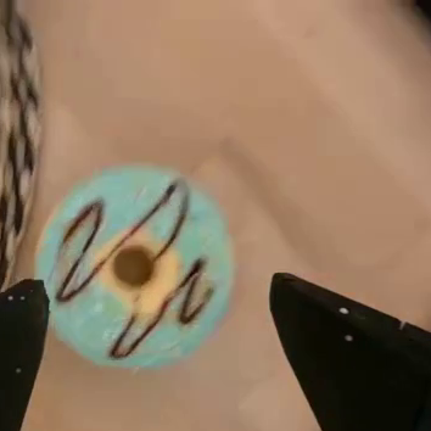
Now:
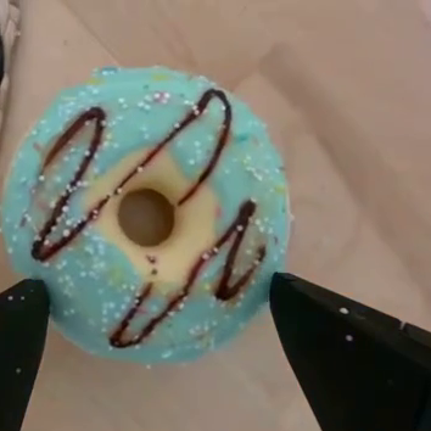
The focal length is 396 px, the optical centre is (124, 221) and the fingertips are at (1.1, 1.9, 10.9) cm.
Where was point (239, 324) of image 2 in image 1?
[197, 340]
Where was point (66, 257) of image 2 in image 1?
[79, 299]
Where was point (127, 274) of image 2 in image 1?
[119, 309]
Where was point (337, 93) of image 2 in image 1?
[276, 171]
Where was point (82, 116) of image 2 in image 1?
[87, 207]
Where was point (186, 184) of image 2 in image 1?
[160, 249]
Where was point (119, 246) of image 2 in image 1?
[113, 291]
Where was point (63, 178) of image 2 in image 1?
[77, 247]
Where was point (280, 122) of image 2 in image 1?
[233, 194]
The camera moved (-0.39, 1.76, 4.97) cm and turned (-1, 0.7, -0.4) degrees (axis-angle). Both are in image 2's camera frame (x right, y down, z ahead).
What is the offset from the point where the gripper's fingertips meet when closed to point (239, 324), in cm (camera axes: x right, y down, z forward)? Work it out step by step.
In image 1: (197, 340)
Lens distortion: small
Without the rotation = (197, 340) rotated by (1, -0.7, 0.4) degrees = (191, 333)
Disparity in x = 191 − 239 = -48 px
Pixels from centre = 191 − 124 = 67 px
Depth = (focal length × move right − pixels from centre × move ahead) / disparity = (396 × (-0.39) − 67 × 4.97) / (-48) = (-154.44 − 332.99) / (-48) = -487.43 / (-48) = 10.2 cm
Right of the camera = (x − centre x) × depth / focal length = (239 − 124) × 10.2 / 396 = 3.0 cm
Down from the camera = (y − centre y) × depth / focal length = (324 − 221) × 10.2 / 396 = 2.7 cm
Offset = (right, down, depth) − fingertips = (3.0, 2.7, 10.2) − (1.1, 1.9, 10.9) = (1.9, 0.8, -0.7) cm
Between the fingers? yes
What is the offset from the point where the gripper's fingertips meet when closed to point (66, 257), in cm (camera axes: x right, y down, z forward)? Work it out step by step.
In image 1: (79, 299)
Lens distortion: small
Without the rotation = (79, 299) rotated by (1, -0.7, 0.4) degrees = (74, 292)
Disparity in y = 292 − 257 = 35 px
Pixels from centre = 292 − 221 = 71 px
Depth = (focal length × move down − pixels from centre × move ahead) / disparity = (396 × 1.76 − 71 × 4.97) / 35 = (696.96 − 352.87) / 35 = 344.09 / 35 = 9.8 cm
Right of the camera = (x − centre x) × depth / focal length = (66 − 124) × 9.8 / 396 = -1.4 cm
Down from the camera = (y − centre y) × depth / focal length = (257 − 221) × 9.8 / 396 = 0.9 cm
Offset = (right, down, depth) − fingertips = (-1.4, 0.9, 9.8) − (1.1, 1.9, 10.9) = (-2.5, -1.0, -1.1) cm
Between the fingers? maybe
